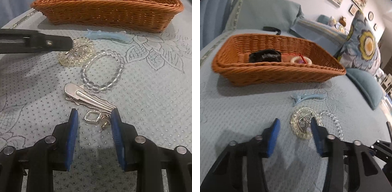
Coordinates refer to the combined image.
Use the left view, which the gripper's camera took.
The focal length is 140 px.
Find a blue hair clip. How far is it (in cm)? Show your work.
Pixel: (107, 35)
Opposite edges: (87, 33), (131, 38)
Size in pixels = √((131 - 87)² + (38 - 33)²) = 44 px
Physical size ≈ 6.9 cm
Distance = focal length × physical size / size in pixels = 140 × 6.9 / 44 = 22.0 cm
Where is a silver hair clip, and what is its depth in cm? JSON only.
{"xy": [89, 99], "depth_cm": 13.4}
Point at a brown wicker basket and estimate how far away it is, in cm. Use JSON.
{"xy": [109, 8], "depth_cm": 20.0}
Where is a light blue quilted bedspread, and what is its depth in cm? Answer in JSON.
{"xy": [186, 103], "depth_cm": 12.6}
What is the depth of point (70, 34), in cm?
24.1
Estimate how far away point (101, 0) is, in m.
0.186
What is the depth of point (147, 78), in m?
0.153
